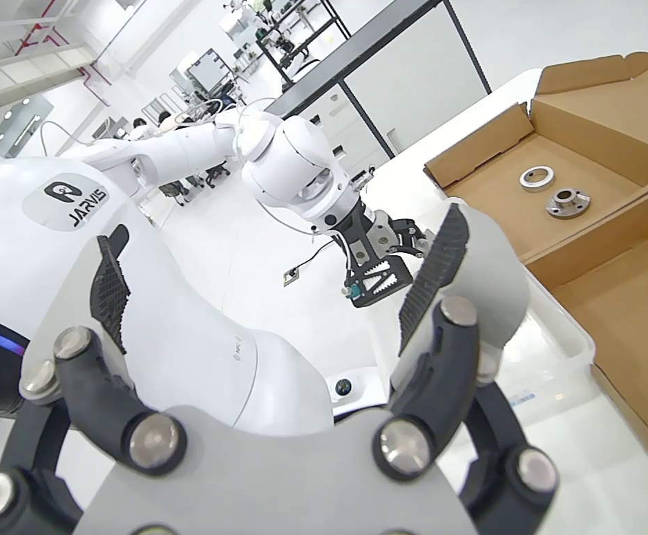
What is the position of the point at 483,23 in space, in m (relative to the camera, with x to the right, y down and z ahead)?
(1.412, -2.108, 2.701)

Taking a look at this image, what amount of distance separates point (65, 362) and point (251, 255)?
2937mm

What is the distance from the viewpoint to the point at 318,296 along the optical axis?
205.1 centimetres

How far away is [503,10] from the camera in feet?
8.573

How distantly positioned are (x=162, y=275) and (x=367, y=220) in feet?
0.883

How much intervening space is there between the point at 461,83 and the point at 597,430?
3.236 feet

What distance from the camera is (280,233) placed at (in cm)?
284.6

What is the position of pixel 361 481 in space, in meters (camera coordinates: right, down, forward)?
(0.006, 0.035, 0.060)

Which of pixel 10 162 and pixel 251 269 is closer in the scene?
pixel 10 162

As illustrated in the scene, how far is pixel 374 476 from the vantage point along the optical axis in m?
0.061

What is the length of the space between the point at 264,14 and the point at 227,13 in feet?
2.255

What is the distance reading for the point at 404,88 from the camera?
96.6 cm

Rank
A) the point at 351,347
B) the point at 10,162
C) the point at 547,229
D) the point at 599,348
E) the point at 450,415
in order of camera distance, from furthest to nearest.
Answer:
the point at 351,347 > the point at 547,229 > the point at 599,348 > the point at 10,162 > the point at 450,415

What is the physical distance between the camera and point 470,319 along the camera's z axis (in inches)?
3.07

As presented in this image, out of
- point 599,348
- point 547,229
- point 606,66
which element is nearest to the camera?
point 599,348

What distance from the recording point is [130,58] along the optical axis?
4.870m

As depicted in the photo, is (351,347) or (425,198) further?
(351,347)

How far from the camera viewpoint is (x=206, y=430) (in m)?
0.061

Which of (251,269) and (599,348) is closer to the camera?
(599,348)

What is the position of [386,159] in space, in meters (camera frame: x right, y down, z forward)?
(0.202, -0.360, 1.109)

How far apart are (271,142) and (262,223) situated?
2.899 metres

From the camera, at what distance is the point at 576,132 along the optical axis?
1.792 ft

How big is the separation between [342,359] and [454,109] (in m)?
1.166
